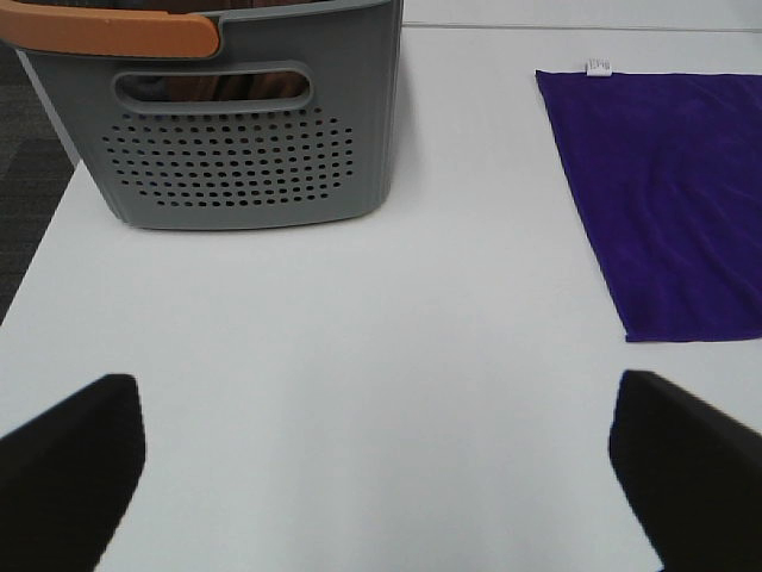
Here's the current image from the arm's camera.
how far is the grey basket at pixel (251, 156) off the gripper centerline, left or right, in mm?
Left: 84 mm.
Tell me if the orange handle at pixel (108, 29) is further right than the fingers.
No.
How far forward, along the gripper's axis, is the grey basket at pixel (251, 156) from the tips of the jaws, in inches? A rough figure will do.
12 in.
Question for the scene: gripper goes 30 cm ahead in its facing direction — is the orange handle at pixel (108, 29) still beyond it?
No.
